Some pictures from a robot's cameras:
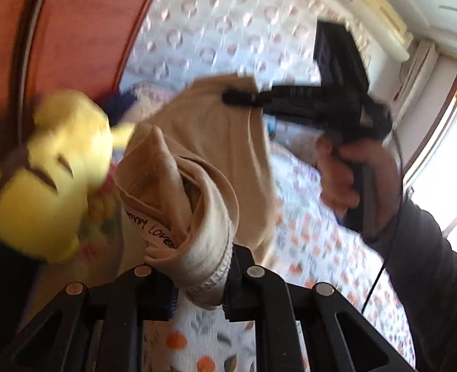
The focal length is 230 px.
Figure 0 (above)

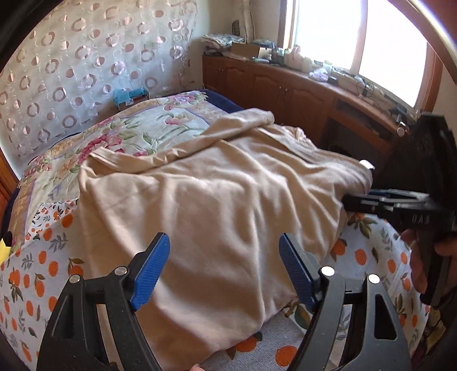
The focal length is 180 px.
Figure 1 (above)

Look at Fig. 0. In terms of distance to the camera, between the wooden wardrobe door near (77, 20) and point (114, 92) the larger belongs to point (114, 92).
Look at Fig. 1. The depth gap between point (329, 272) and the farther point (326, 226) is 3.1 inches.
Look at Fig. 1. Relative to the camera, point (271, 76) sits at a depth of 42.8 inches.
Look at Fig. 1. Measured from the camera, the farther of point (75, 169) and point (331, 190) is point (75, 169).
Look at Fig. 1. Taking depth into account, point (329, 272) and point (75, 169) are 35.2 inches apart.
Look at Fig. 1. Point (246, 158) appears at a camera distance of 7.5 inches.
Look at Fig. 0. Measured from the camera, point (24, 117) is 14.6 inches away.
